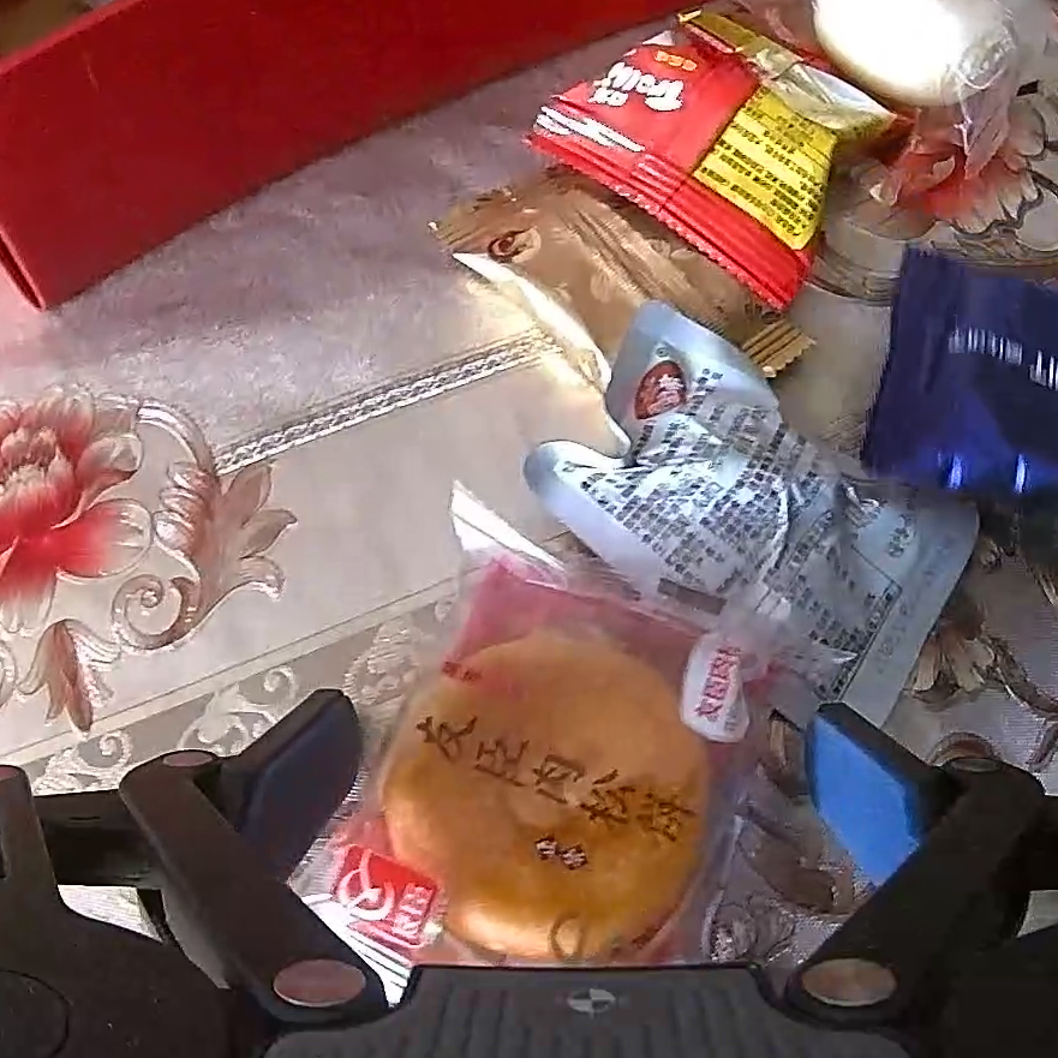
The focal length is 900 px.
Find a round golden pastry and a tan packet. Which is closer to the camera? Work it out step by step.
Round golden pastry: pixel (542, 782), depth ≈ 13.6 cm
Tan packet: pixel (581, 256), depth ≈ 19.8 cm
Comparison: 13.6 < 19.8
Answer: round golden pastry
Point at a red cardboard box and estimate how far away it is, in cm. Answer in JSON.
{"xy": [82, 148], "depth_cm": 16.1}
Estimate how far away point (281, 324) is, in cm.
19.4
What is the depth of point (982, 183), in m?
0.24
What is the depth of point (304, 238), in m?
0.20
